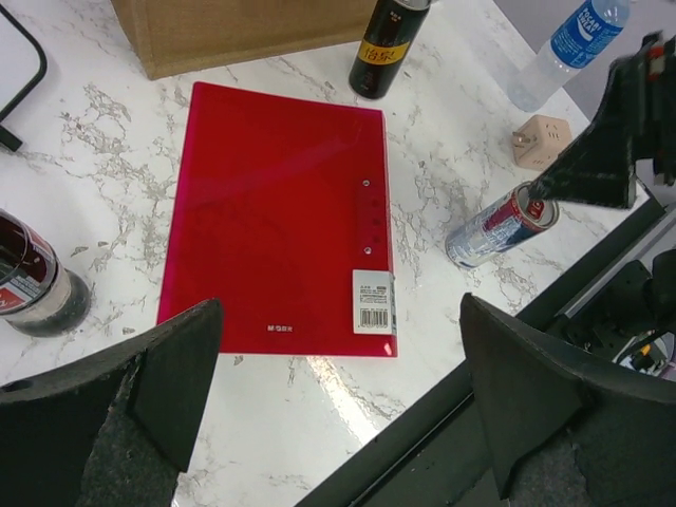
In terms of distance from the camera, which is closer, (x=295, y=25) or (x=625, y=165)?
(x=625, y=165)

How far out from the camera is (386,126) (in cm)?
55.5

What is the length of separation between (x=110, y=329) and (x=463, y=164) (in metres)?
0.47

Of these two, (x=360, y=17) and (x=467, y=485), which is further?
(x=360, y=17)

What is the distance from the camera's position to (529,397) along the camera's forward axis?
0.299 feet

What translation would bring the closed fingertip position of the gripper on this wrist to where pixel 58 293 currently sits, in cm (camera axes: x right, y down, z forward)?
(-20.9, 0.9, 15.3)

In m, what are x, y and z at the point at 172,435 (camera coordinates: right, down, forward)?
(-0.044, 0.047, 0.106)

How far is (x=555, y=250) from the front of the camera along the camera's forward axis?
572mm

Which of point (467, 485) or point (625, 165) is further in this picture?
point (467, 485)

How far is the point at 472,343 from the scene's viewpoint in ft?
0.43

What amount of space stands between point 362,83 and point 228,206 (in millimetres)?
242

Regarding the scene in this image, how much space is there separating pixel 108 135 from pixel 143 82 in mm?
80

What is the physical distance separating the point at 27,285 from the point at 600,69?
0.86 meters

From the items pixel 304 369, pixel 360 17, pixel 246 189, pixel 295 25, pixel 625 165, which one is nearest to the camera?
pixel 625 165

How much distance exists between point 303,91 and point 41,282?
0.38 metres

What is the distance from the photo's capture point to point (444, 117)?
59.3 centimetres

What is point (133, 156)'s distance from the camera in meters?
0.44

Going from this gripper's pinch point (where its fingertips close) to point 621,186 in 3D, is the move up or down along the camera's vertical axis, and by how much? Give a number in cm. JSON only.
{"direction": "up", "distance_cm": 6.8}

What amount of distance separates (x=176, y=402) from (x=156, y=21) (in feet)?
1.47

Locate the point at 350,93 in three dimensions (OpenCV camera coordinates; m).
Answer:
(0.009, -0.219, 0.556)

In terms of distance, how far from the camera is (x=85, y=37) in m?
0.47

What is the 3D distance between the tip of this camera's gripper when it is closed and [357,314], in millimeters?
296

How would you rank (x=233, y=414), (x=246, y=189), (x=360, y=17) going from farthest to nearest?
(x=360, y=17), (x=246, y=189), (x=233, y=414)

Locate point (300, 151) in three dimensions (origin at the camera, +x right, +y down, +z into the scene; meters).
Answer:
(-0.052, -0.125, 0.496)

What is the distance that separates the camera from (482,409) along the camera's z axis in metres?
0.12

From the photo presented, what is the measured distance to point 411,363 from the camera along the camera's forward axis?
45.3 centimetres

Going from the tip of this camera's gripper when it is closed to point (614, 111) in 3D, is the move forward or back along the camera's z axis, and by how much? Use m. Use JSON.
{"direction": "forward", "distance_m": 0.122}
